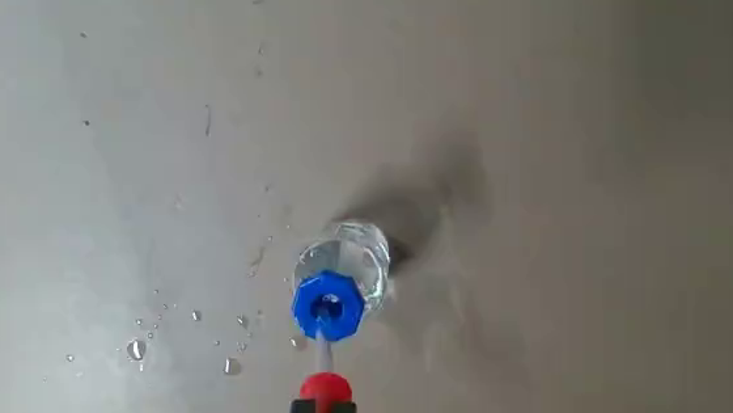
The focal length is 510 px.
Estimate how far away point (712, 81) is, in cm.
30.6
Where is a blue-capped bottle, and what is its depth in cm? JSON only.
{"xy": [342, 272], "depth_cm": 26.3}
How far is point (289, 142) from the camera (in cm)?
33.5
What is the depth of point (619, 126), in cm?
31.6
